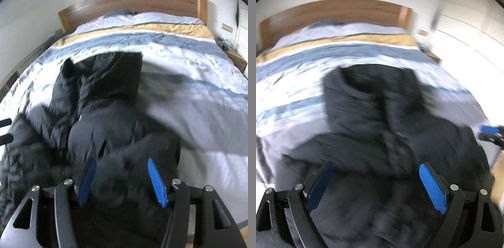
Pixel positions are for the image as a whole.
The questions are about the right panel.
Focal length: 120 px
Question: Looking at this photo, would you say the spot at [330, 111] is nearer to the camera than the spot at [394, 55]? Answer in JSON.
Answer: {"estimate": true}

Question: Can you tell me which is farther away, the large black padded jacket at [373, 118] or the spot at [378, 56]? Answer in JSON.
Answer: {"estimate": "spot at [378, 56]"}

Question: From this vantage point, how far off is the spot at [339, 192]? (in centimeters) Answer in JSON.
Answer: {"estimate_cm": 12.7}

